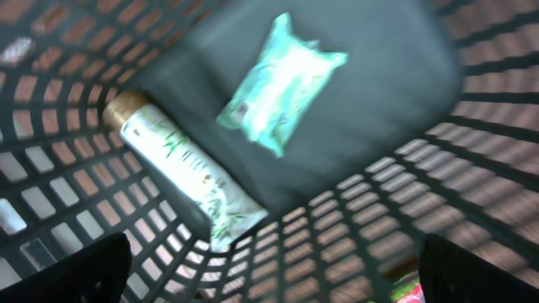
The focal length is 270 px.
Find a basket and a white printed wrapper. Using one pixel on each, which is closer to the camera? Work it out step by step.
Basket: pixel (427, 168), depth ~ 23.6 cm
White printed wrapper: pixel (150, 133), depth ~ 28.9 cm
Depths: 23.6 < 28.9
Closer to the camera: basket
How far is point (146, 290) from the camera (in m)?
0.25
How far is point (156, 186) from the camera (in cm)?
33.1
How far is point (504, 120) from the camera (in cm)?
21.6
